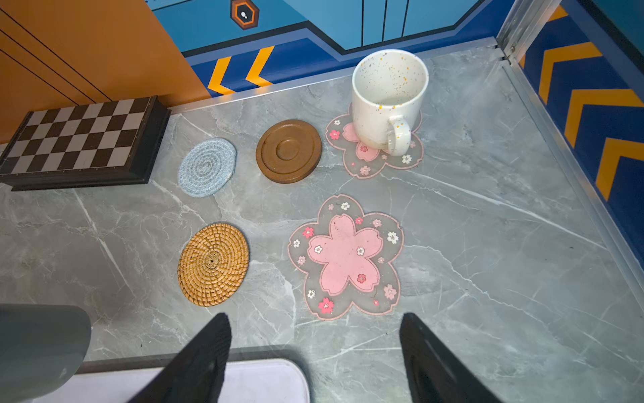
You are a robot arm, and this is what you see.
How far sideways must you move the gripper to be aligned with the brown disc at (x=289, y=146)? [cm] Reply in plain English. Maybe 4.5 cm left.
Distance the end effector must still advance to come level with the brown disc at (x=289, y=146)? [cm] Reply in plain English. Close to 30.7 cm.
